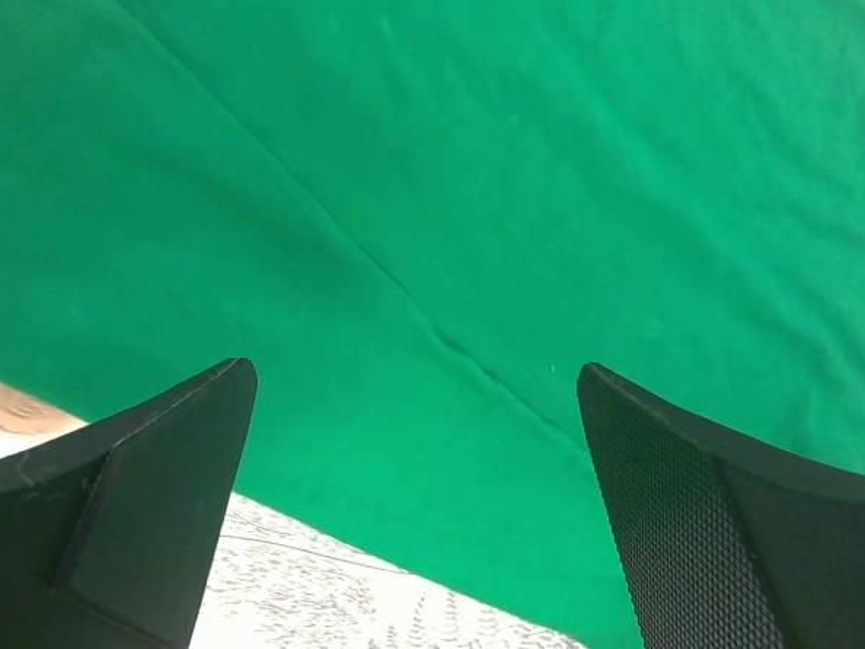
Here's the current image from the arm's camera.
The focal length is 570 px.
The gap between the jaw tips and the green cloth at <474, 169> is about 4 inches.
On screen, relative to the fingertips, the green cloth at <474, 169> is higher.
